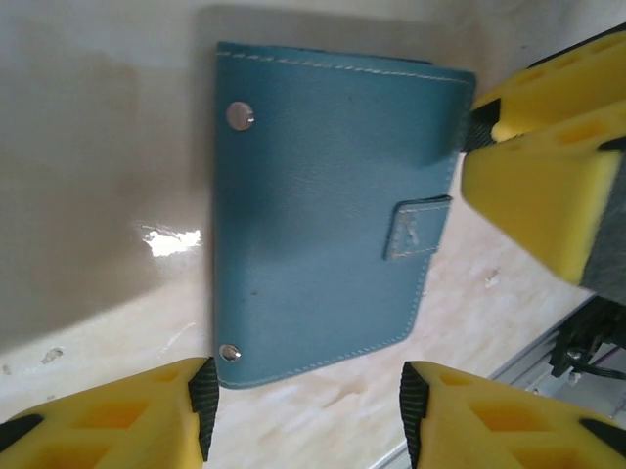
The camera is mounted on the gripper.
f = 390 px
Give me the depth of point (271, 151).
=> Point (271, 151) sits about 97mm away.
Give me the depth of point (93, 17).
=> Point (93, 17) sits about 77mm away.
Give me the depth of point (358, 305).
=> Point (358, 305) sits about 136mm away.
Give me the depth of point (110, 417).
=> Point (110, 417) sits about 71mm away.
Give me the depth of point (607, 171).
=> Point (607, 171) sits about 79mm away.
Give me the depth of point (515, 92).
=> Point (515, 92) sits about 131mm away.
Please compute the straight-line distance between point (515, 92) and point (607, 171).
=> Somewhere around 64mm.
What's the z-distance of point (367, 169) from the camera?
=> I'd say 113mm.
